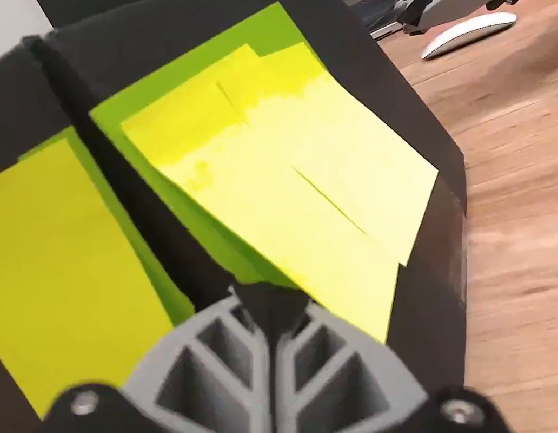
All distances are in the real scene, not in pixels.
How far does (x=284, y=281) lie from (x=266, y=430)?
49mm

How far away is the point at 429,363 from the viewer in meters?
0.159

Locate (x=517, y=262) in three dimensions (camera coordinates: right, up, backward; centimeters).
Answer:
(9.9, -2.0, -21.6)

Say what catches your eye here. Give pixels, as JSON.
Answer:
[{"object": "mouse", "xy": [467, 34]}]

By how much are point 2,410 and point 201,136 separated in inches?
5.19

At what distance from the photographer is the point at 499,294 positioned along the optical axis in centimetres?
20.5

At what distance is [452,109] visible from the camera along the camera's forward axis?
408 mm

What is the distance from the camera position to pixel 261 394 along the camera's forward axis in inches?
3.46

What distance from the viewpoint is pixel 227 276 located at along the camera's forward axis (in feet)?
0.408

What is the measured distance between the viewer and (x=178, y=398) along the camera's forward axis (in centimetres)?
9.1

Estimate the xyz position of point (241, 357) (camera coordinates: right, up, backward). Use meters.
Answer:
(-0.007, -0.027, -0.101)

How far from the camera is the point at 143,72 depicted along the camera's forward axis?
0.129 meters

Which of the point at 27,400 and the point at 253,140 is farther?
the point at 27,400

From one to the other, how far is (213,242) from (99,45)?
5.5 centimetres

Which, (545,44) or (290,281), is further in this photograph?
(545,44)

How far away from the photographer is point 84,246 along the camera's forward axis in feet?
0.420

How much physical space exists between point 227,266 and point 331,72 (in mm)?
128
